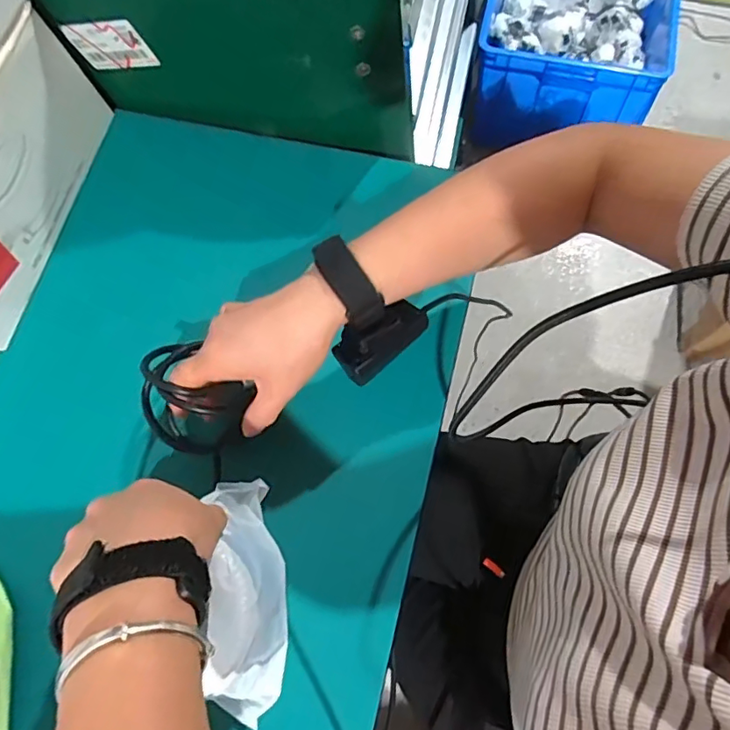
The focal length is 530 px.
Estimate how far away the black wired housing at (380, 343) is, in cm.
38.5
